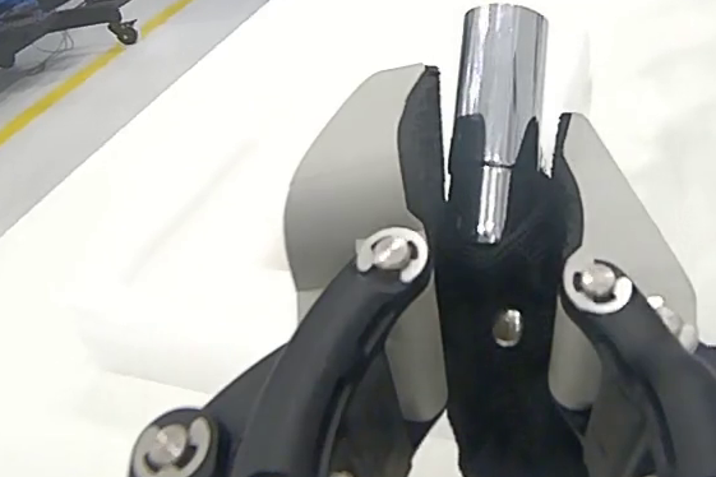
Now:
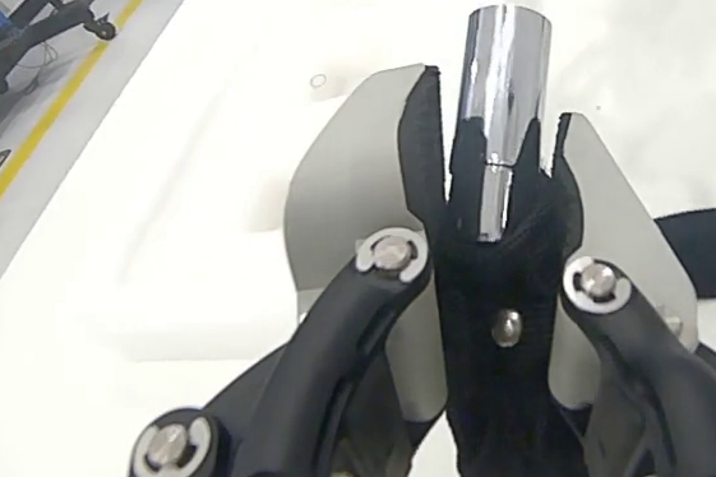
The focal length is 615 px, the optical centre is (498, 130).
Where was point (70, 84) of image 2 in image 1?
[76, 77]
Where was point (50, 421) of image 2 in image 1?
[5, 415]
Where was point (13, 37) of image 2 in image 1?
[36, 18]
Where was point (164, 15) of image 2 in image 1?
[187, 36]
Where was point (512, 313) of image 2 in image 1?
moved
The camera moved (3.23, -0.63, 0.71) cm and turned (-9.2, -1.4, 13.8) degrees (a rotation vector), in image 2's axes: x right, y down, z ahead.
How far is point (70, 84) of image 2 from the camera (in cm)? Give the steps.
Match in image 1: (76, 77)
Lens distortion: too large to triangulate
Depth ≈ 220.0 cm
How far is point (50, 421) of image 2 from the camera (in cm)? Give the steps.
Match in image 1: (5, 415)
Lens distortion: too large to triangulate
Depth ≈ 28.8 cm
